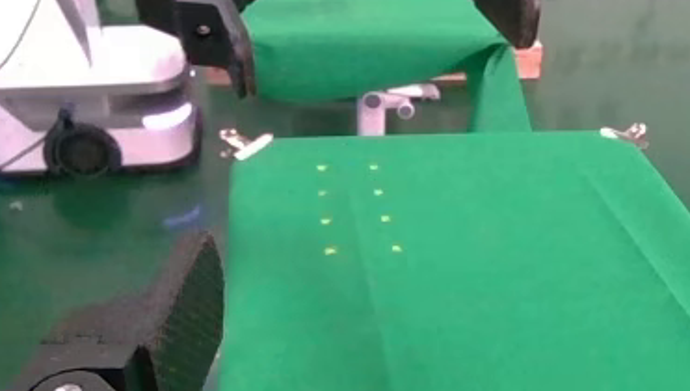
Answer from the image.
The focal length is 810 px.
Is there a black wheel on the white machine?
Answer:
yes
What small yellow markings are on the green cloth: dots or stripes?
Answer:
dots
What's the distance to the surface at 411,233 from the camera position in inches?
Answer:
37.5 inches
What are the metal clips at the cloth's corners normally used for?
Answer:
holding things in place
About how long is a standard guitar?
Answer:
about one metre
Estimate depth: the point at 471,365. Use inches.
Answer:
30.2 inches
